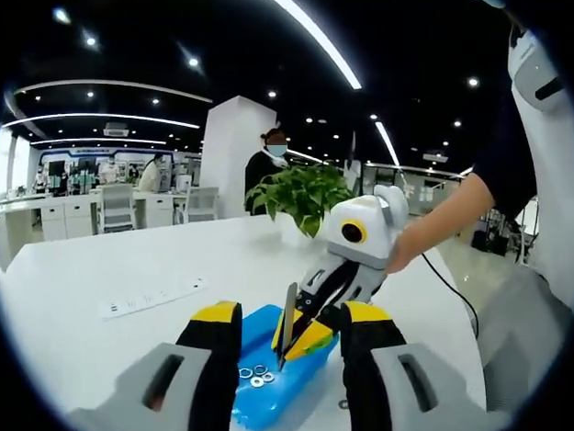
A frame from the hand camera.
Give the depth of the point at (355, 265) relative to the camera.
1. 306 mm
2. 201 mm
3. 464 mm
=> 2
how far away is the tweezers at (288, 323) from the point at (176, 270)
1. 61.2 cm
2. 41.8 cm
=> 2
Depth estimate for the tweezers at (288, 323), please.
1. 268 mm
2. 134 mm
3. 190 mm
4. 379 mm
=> 2
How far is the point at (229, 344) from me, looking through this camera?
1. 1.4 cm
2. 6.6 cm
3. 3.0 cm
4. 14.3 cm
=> 2
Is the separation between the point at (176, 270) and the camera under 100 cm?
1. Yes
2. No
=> 1
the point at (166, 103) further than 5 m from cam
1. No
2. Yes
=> 1
